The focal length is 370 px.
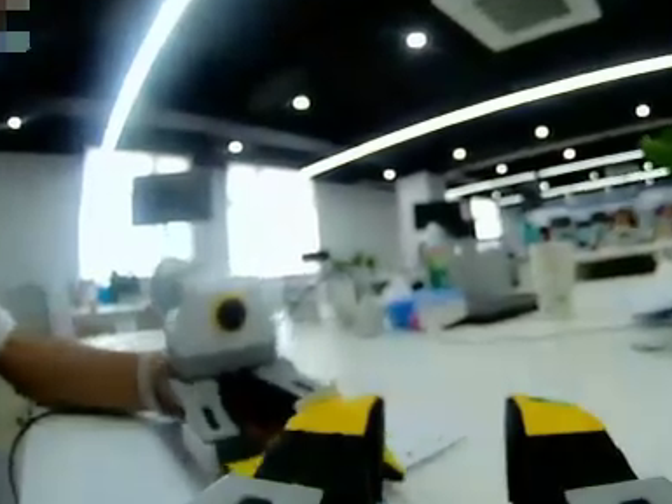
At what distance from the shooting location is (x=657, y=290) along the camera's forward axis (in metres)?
0.47

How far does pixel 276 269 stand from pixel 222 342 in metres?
5.13

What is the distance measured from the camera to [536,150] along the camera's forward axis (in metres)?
4.70

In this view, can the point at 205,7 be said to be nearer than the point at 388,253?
Yes

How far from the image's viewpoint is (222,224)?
4894mm

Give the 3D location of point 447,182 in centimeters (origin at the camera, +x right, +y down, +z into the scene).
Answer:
(173.0, -110.0, 555.3)

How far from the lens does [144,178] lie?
228.6cm

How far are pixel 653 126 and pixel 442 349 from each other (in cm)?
557.6

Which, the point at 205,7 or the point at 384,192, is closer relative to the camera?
the point at 205,7

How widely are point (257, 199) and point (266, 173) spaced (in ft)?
1.51

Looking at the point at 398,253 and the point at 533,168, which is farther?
the point at 398,253

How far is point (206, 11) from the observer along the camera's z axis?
240.5 centimetres

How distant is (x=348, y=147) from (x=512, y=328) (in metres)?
5.07

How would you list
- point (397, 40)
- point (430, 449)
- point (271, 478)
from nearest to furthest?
point (271, 478) < point (430, 449) < point (397, 40)

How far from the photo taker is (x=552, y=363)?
1.075 feet

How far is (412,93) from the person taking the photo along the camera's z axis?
3.93 meters

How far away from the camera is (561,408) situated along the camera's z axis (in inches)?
3.29

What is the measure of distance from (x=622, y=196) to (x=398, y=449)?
5205 millimetres

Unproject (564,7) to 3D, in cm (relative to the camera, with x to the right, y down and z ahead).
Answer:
(155.0, -182.0, 189.7)

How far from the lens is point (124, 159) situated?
4099mm

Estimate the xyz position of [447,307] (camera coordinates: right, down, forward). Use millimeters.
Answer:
(195, 101, 634)

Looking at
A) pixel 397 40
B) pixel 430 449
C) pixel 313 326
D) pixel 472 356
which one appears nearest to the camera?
pixel 430 449

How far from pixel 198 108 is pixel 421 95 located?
8.879ft
